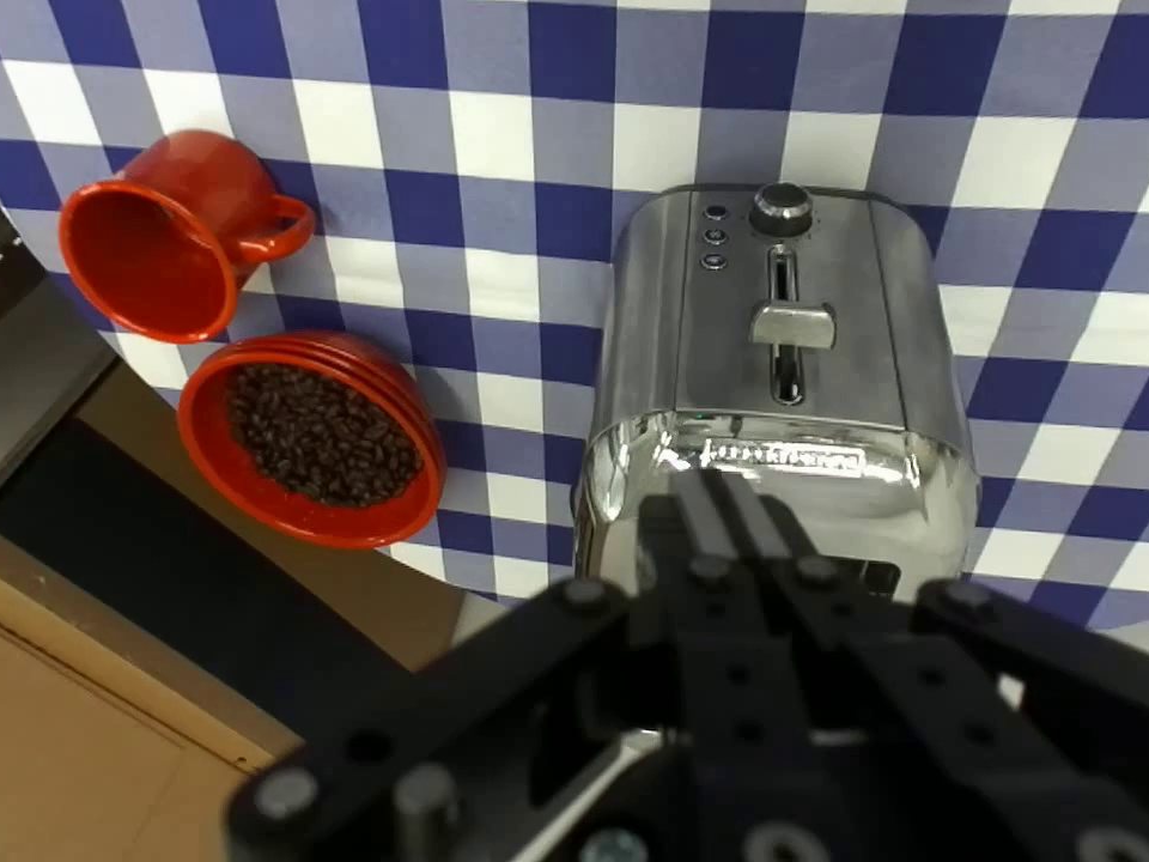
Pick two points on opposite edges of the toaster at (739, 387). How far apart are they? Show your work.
Physical span ≈ 13.6 cm
Opposite edges: (597, 384), (958, 394)
Span in pixels = sqrt((958 - 597)^2 + (394 - 384)^2) = 361 px
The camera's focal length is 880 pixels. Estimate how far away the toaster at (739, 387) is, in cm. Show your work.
Distance from the camera = focal length * physical span / span in pixels = 880 * 13.6 / 361 = 33.2 cm
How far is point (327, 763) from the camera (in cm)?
8.8
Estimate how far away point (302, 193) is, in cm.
48.3
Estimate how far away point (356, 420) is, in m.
0.543
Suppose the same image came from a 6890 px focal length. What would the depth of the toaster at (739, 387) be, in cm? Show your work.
Distance from the camera = focal length * physical span / span in pixels = 6890 * 13.6 / 361 = 259.6 cm
